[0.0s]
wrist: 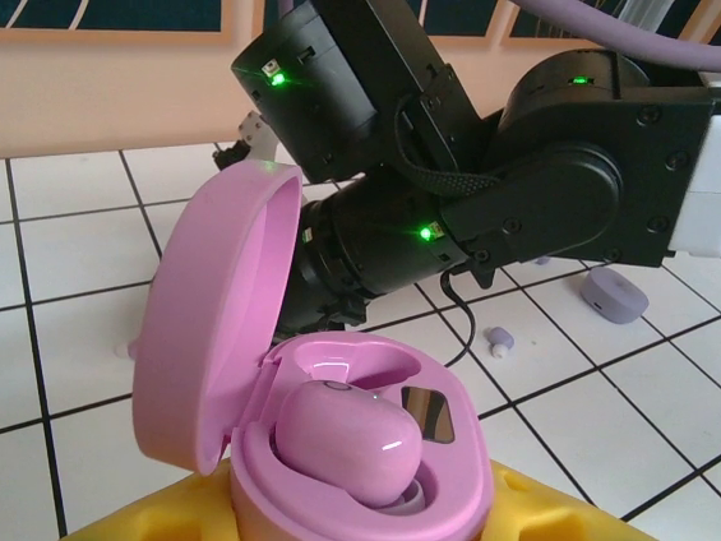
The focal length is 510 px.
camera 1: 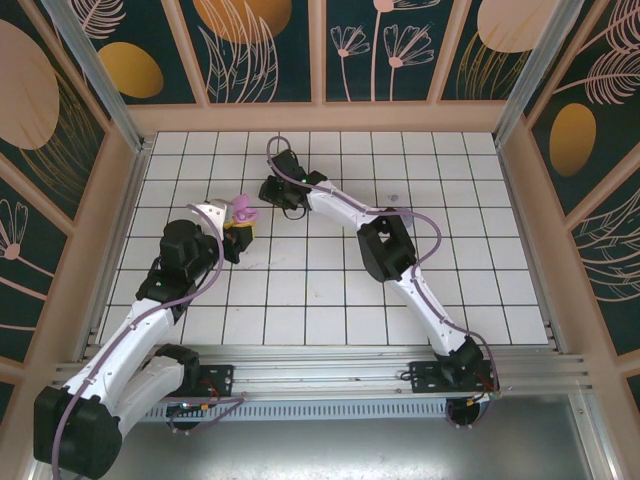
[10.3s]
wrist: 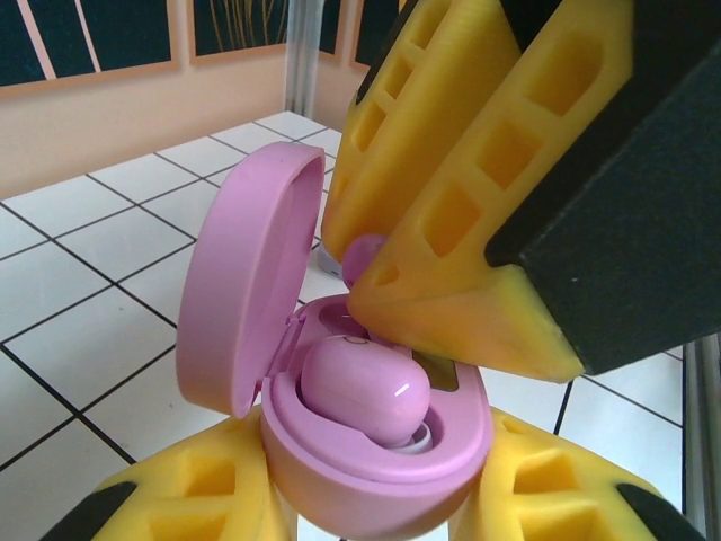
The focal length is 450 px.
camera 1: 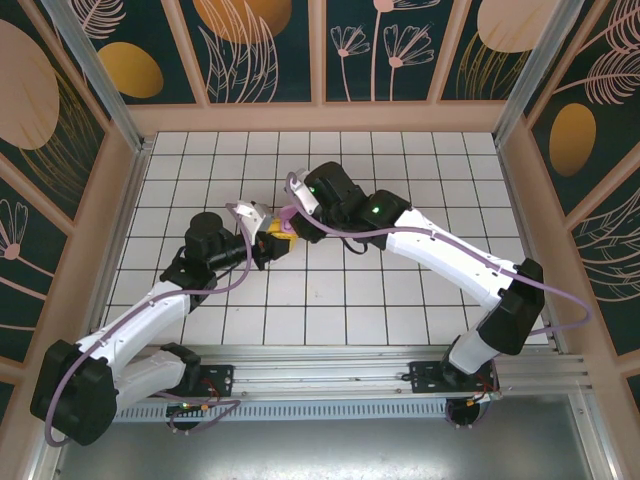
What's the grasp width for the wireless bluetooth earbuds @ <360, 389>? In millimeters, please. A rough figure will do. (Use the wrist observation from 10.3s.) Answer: 14 mm
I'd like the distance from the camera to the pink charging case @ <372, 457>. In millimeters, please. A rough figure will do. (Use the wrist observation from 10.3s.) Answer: 61 mm
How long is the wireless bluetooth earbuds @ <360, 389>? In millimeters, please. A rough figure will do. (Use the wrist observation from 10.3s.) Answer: 21 mm
